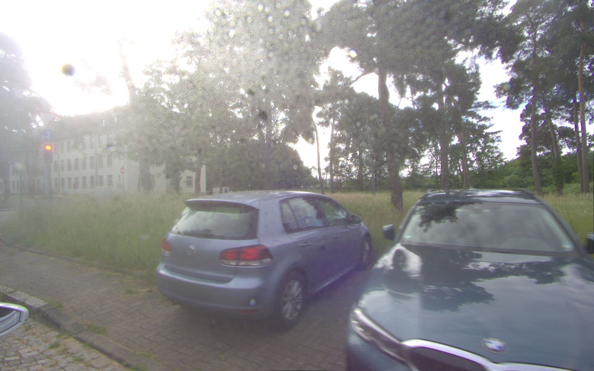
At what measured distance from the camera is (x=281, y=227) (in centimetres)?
339

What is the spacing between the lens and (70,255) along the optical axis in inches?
250

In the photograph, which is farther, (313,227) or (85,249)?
(85,249)

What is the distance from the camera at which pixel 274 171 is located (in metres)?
25.1

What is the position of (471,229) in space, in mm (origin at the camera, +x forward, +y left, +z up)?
(4444, -2542, -534)

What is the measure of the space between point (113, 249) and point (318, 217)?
13.8 feet

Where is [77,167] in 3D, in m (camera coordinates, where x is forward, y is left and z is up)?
(59.54, 43.02, 4.50)

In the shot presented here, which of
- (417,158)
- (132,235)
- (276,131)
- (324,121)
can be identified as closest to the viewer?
(132,235)

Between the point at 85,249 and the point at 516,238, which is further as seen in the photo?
the point at 85,249

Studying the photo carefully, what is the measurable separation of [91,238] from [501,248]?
7161 mm

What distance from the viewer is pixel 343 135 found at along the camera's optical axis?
178ft

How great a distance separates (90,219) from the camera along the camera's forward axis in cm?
690

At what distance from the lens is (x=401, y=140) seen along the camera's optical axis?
7441mm

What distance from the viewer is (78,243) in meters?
6.43

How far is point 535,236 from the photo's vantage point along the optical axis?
3.42m

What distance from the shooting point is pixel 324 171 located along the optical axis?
54.3 metres

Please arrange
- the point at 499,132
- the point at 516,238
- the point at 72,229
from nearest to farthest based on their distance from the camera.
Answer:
1. the point at 516,238
2. the point at 72,229
3. the point at 499,132

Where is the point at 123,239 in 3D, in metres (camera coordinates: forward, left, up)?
(6.23, 3.55, -0.94)

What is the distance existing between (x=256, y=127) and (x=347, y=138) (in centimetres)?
3258

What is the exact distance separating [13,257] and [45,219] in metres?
2.67

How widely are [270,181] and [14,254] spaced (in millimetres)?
16243

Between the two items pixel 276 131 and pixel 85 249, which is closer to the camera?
pixel 85 249

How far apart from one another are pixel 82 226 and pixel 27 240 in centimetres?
186
